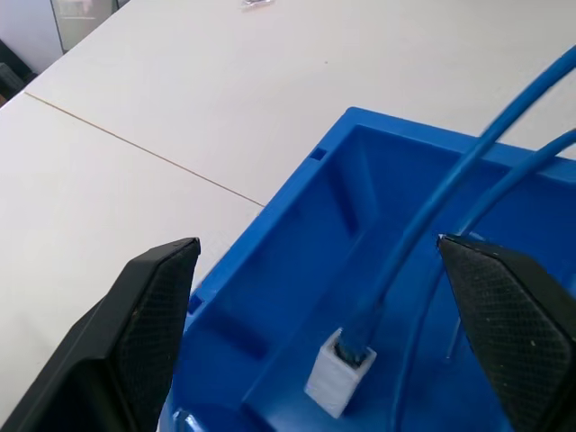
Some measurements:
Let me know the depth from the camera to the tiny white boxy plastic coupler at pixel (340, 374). ~0.158 meters
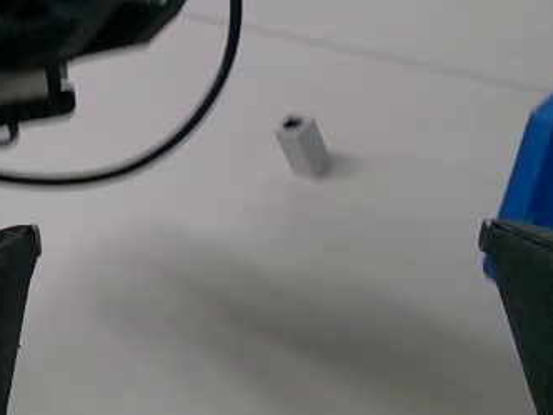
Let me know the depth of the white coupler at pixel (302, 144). ~0.386 meters
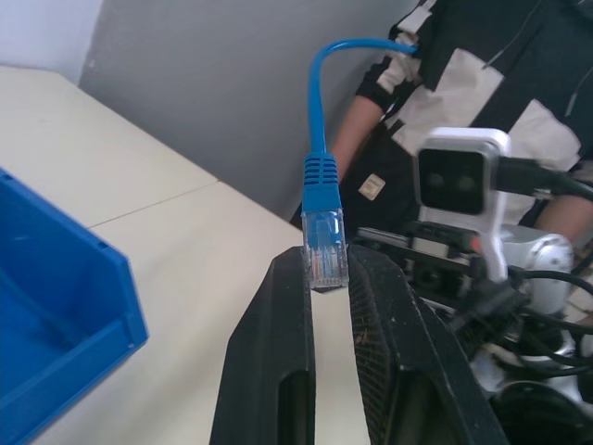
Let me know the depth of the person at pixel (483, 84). ~0.744 meters
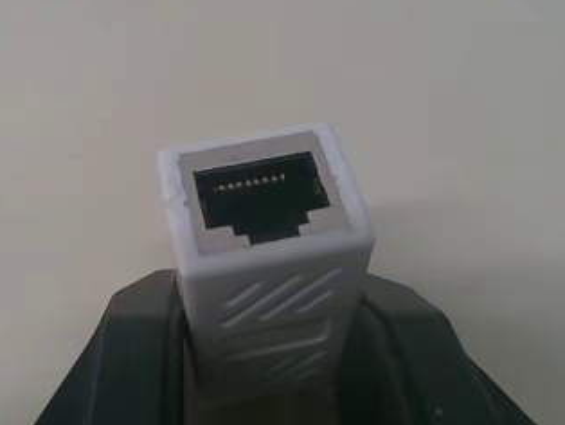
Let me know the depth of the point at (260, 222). ~0.075 meters
